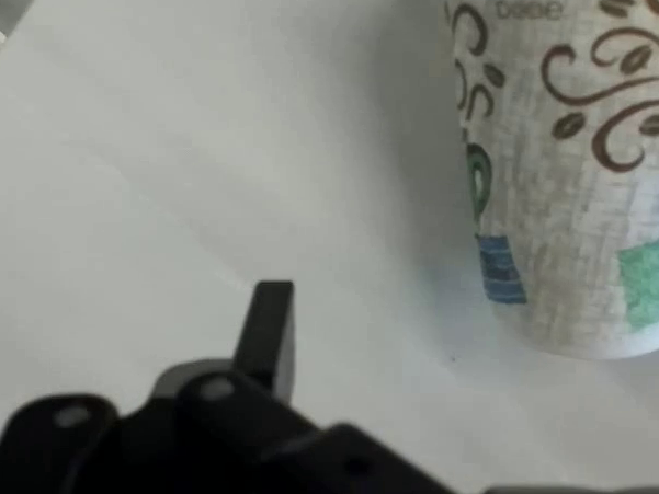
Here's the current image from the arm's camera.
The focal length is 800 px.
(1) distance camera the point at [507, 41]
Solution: Approximately 19.0 centimetres.
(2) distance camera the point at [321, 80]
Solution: Approximately 25.9 centimetres.
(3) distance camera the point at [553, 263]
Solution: Approximately 21.3 centimetres.
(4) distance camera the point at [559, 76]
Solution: Approximately 18.7 centimetres.
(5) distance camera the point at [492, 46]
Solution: Approximately 19.4 centimetres.
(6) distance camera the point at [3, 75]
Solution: Approximately 26.0 centimetres.
